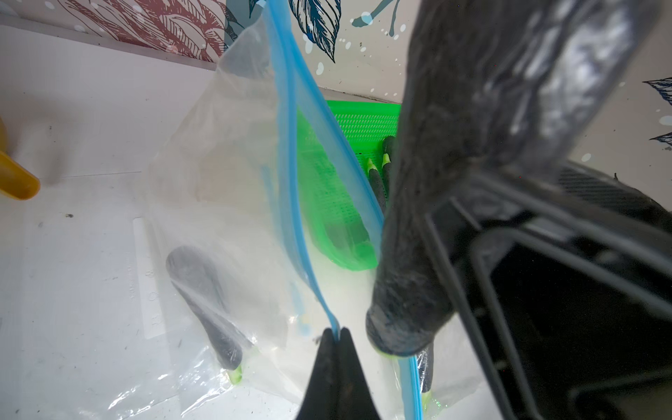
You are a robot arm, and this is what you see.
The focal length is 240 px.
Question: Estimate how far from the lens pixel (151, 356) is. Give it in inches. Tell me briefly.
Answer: Maybe 10.6 inches.

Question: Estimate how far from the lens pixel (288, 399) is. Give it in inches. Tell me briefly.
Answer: Maybe 12.3 inches.

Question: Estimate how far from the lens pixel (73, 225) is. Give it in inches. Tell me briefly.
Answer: Maybe 10.9 inches.

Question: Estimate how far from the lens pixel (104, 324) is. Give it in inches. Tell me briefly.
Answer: Maybe 10.2 inches.

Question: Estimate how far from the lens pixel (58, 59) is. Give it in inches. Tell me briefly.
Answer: Maybe 13.0 inches.

